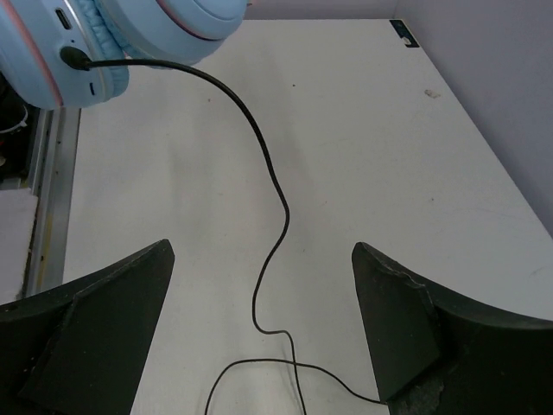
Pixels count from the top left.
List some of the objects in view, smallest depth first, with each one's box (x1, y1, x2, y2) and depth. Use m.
1. light blue headphones: [0, 0, 247, 109], 0.153 m
2. black audio cable: [60, 47, 385, 415], 0.160 m

